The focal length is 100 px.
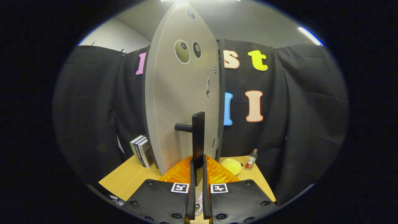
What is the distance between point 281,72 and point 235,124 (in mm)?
682

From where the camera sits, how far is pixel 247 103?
0.709m

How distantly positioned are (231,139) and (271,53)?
3.270 ft

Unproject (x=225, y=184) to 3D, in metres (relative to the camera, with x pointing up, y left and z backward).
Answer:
(-0.065, -0.020, -0.064)

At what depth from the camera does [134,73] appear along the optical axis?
75.9 cm

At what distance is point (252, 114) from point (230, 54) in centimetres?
57.3

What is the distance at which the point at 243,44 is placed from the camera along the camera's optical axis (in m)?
0.600

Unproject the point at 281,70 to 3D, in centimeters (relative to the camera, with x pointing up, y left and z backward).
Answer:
(45.9, -70.8, -59.6)

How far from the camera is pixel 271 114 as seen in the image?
69.7 centimetres

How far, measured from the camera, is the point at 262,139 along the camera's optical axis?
2.461 ft

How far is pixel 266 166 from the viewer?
758 mm

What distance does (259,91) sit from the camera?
0.679 m

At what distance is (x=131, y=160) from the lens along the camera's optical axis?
0.633m

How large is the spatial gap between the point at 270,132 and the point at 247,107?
0.338 m

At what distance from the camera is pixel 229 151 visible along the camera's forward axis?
80.5cm

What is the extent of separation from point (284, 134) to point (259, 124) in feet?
1.003

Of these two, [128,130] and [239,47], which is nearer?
[239,47]

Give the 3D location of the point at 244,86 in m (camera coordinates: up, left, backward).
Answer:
(0.255, -0.323, -0.686)

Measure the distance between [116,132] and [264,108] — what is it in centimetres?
149.5
